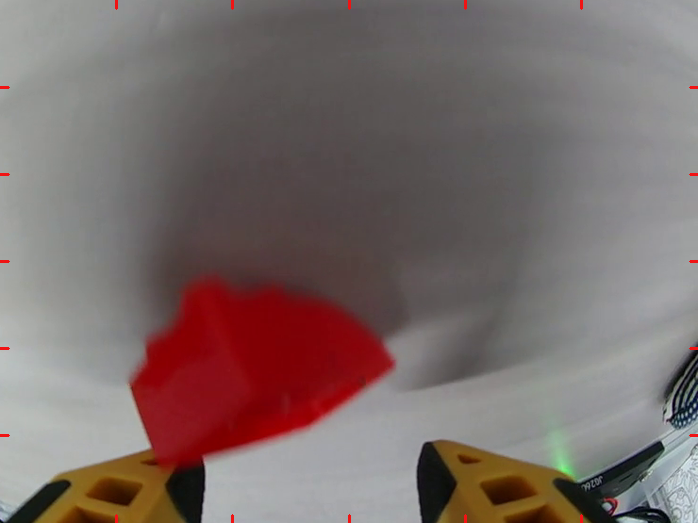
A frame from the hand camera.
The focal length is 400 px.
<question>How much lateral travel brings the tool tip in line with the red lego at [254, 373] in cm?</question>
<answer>The left-right offset of the red lego at [254, 373] with respect to the end effector is 1.1 cm to the left.</answer>
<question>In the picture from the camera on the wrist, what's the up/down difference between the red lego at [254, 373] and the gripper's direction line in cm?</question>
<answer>Looking through the wrist camera, the vertical separation between the gripper's forward line and the red lego at [254, 373] is 4.6 cm up.</answer>
